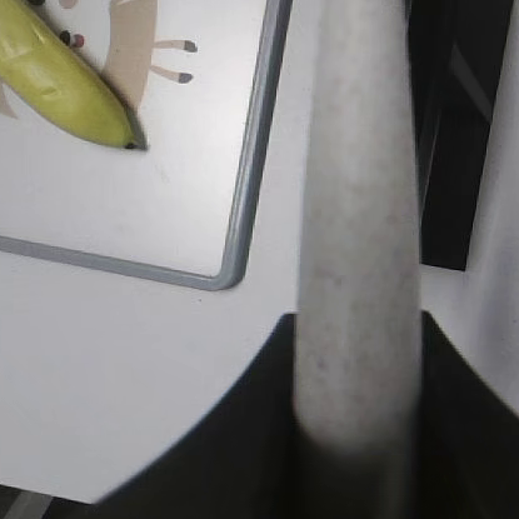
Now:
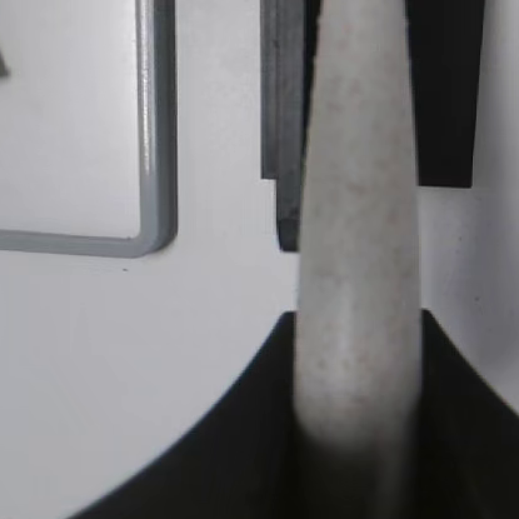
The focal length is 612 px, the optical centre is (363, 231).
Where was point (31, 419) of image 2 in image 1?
[104, 409]
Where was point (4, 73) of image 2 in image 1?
[145, 148]
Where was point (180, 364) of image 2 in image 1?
[228, 378]
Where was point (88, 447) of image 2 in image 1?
[143, 437]
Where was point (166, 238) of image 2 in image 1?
[236, 279]
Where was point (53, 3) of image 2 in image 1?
[189, 107]
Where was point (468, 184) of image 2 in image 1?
[463, 267]
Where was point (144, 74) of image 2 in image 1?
[244, 163]
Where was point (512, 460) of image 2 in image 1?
on the gripper
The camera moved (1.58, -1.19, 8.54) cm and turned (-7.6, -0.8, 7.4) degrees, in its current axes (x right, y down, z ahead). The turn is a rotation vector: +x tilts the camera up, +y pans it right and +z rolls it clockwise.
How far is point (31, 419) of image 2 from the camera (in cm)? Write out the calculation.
Same point in image 1: (104, 409)
Lens distortion: small
With the camera's turn undone = (104, 409) rotated by (7.6, 0.8, -7.4) degrees = (141, 353)
Shift in x = 141 − 31 = 110 px
Pixels from centre = 141 − 363 = -222 px
Depth = (focal length × move right − pixels from centre × move ahead) / shift = (612 × 1.58 − (-222) × 8.54) / 110 = (966.96 − (-1895.88)) / 110 = 2862.84 / 110 = 26.0 cm
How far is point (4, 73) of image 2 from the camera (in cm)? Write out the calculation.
Same point in image 1: (145, 148)
Lens distortion: small
With the camera's turn undone = (145, 148) rotated by (7.6, 0.8, -7.4) degrees = (135, 93)
Shift in x = 135 − 4 = 131 px
Pixels from centre = 135 − 363 = -228 px
Depth = (focal length × move right − pixels from centre × move ahead) / shift = (612 × 1.58 − (-228) × 8.54) / 131 = (966.96 − (-1947.12)) / 131 = 2914.08 / 131 = 22.2 cm
